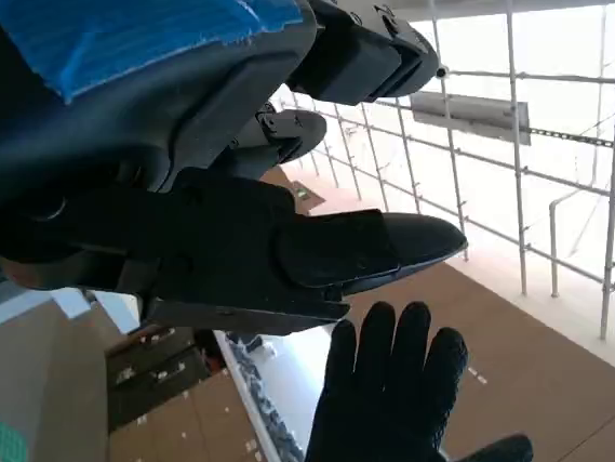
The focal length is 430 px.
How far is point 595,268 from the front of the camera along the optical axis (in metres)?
2.78

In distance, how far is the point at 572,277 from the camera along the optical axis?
2.93 m

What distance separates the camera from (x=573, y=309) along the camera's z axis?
2.79 metres

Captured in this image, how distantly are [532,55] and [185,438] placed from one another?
10.154ft

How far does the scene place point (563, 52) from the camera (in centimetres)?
233.4

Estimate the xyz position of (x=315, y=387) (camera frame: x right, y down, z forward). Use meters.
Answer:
(0.051, 1.072, 2.908)

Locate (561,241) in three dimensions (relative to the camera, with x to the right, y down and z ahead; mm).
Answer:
(1747, 74, 2921)

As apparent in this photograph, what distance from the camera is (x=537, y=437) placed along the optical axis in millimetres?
2053

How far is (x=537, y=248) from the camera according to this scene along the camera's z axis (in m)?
3.07

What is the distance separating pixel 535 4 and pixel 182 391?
3.12 metres

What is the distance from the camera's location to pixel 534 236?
309.1 cm

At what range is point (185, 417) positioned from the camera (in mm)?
2700

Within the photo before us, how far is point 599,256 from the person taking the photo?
274.2 cm

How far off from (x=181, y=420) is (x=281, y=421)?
2.098 ft

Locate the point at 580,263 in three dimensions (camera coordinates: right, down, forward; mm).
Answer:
(1844, 219, 2864)
